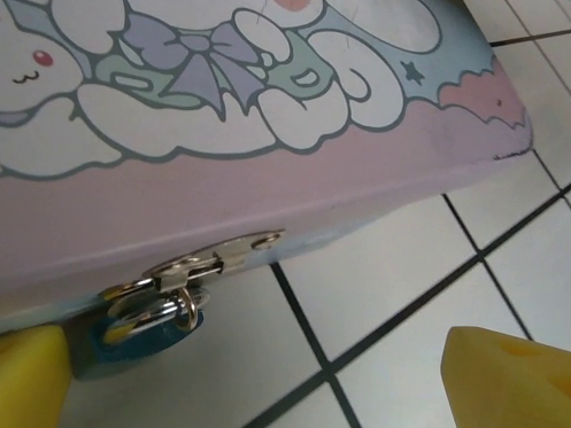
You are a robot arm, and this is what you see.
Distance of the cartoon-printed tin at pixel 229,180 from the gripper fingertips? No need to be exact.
about 5cm
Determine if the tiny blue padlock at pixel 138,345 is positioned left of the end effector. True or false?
true
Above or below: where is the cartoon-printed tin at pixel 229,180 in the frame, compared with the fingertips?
above
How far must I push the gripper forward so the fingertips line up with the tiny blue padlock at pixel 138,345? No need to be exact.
about 1cm
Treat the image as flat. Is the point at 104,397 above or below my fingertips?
below
